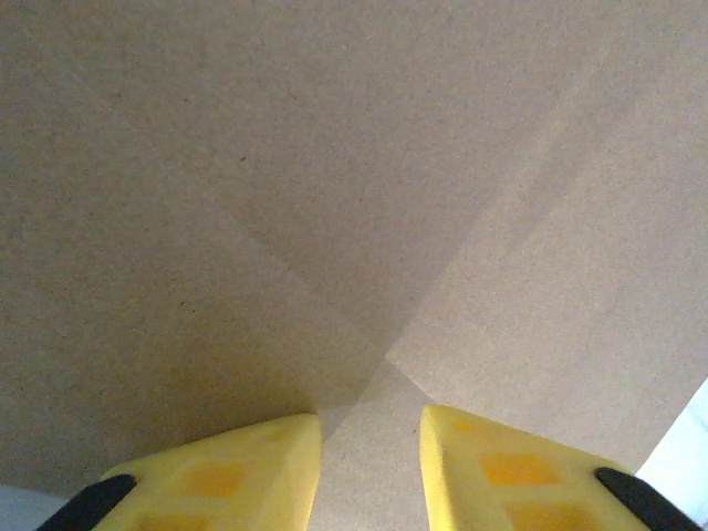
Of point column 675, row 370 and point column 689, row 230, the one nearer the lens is point column 689, row 230.
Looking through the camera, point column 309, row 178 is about three inches away.
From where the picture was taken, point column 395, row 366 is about four inches away.
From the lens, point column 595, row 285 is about five inches away.
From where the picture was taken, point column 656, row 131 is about five inches away.
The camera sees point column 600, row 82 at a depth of four inches.
